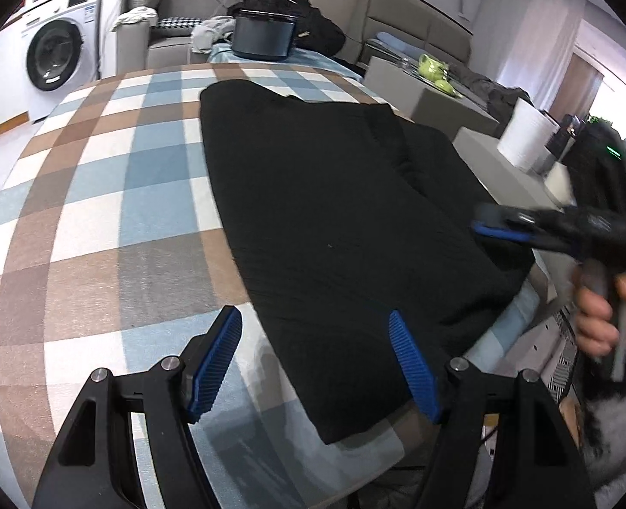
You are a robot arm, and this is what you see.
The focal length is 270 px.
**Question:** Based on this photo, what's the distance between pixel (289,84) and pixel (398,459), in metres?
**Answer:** 0.623 m.

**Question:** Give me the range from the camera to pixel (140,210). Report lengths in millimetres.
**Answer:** 200 mm.

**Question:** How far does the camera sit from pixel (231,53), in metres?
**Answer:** 0.977 m.

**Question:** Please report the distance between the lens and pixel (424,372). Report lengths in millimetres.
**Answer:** 77 mm.

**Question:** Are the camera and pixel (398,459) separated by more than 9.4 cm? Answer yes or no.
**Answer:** Yes.

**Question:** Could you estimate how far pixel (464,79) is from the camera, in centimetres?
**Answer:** 194.7 cm.

